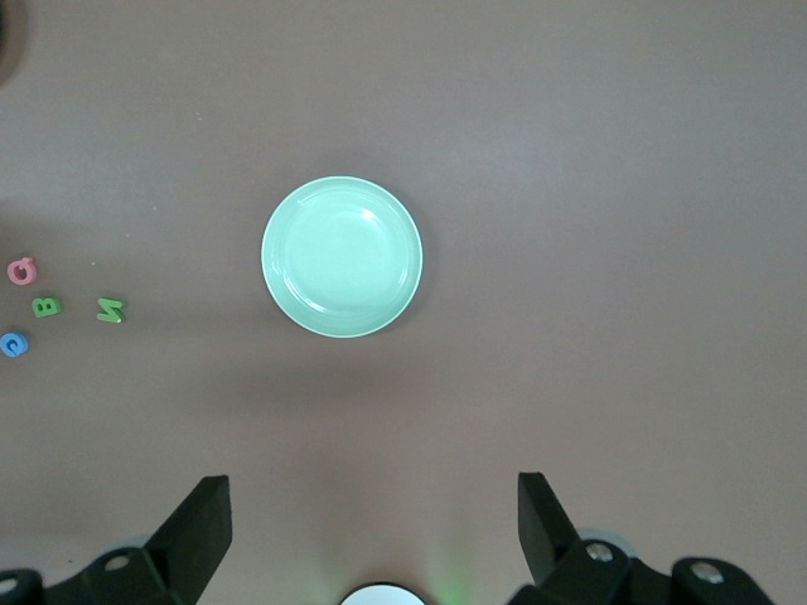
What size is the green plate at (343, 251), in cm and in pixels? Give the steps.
Actual span ≈ 19.7 cm
Edges: (341, 177), (341, 337)
Span in pixels = 337 - 177 = 160 px
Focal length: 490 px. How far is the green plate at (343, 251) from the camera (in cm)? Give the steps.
Depth = focal length · actual span / span in pixels = 490 · 19.7 / 160 = 60.3 cm
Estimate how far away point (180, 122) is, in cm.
60.1
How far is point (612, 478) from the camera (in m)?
0.661
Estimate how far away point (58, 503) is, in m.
0.694
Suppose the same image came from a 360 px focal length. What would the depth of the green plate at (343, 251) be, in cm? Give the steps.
Depth = focal length · actual span / span in pixels = 360 · 19.7 / 160 = 44.3 cm
